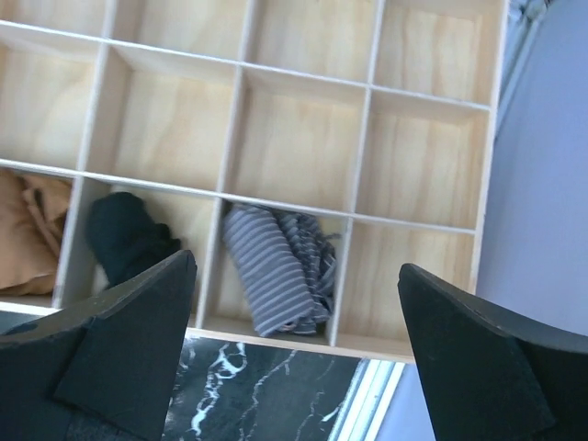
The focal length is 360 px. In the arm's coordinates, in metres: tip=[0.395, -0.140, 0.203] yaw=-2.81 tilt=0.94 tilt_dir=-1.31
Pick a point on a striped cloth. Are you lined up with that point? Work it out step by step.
Striped cloth: at (282, 254)
Spot straight below the gripper: (278, 260)
Error right in the picture: about 0.004 m
Error up in the picture: about 0.005 m
Picture right, in the arm's axes = (cos(yaw), sin(yaw)) = (cos(-2.81), sin(-2.81)) = (-0.946, -0.326)
Picture up, in the arm's axes = (-sin(yaw), cos(yaw)) = (0.326, -0.946)
Move = error right * picture right + error up * picture up = 0.004 * (-0.946, -0.326) + 0.005 * (0.326, -0.946) = (-0.002, -0.006) m
New position = tip + move = (0.395, -0.140) + (-0.002, -0.006) = (0.393, -0.146) m
Distance to move = sqrt((-0.002)^2 + (-0.006)^2) = 0.006 m
Lined up (within 0.02 m)? 0.006 < 0.02, so yes
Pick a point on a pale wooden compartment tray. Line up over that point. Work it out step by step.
Pale wooden compartment tray: at (345, 112)
Spot straight below the gripper: (278, 260)
Error right in the picture: about 0.067 m
Error up in the picture: about 0.139 m
Picture right, in the arm's axes = (cos(yaw), sin(yaw)) = (cos(-2.81), sin(-2.81)) = (-0.946, -0.326)
Picture up, in the arm's axes = (-sin(yaw), cos(yaw)) = (0.326, -0.946)
Move = error right * picture right + error up * picture up = 0.067 * (-0.946, -0.326) + 0.139 * (0.326, -0.946) = (-0.018, -0.153) m
New position = tip + move = (0.395, -0.140) + (-0.018, -0.153) = (0.377, -0.293) m
Distance to move = sqrt((-0.018)^2 + (-0.153)^2) = 0.154 m
Lined up before the move (within 0.02 m)? 0.154 >= 0.02, so no
